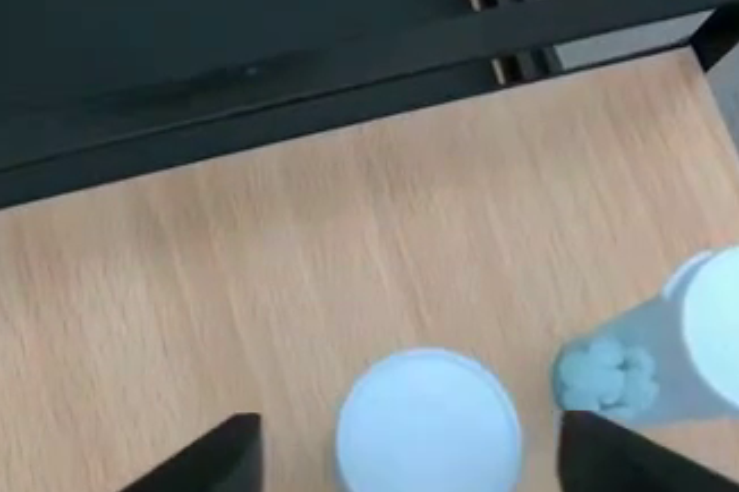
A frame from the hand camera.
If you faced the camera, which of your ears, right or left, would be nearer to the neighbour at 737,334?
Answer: left
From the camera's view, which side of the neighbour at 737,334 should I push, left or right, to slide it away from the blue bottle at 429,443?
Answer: left
